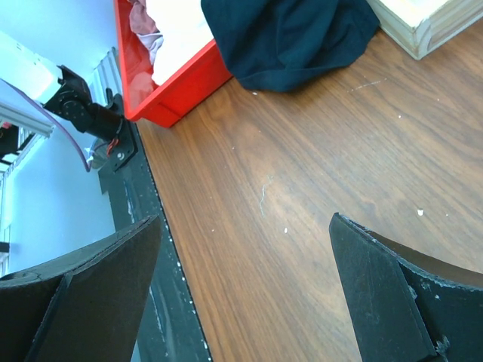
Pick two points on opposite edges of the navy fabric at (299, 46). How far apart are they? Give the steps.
Actual span ≈ 18.0 cm
Endpoints: (218, 46), (366, 46)
Apparent span = 366 − 218 = 148 px
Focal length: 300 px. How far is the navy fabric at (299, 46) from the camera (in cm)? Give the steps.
Distance from the camera = focal length × actual span ÷ apparent span = 300 × 18.0 ÷ 148 = 36.5 cm
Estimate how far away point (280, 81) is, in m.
0.38
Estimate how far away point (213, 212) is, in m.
0.42
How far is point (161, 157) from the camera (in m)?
0.52
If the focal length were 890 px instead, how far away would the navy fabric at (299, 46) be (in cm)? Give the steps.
Distance from the camera = focal length × actual span ÷ apparent span = 890 × 18.0 ÷ 148 = 108.2 cm
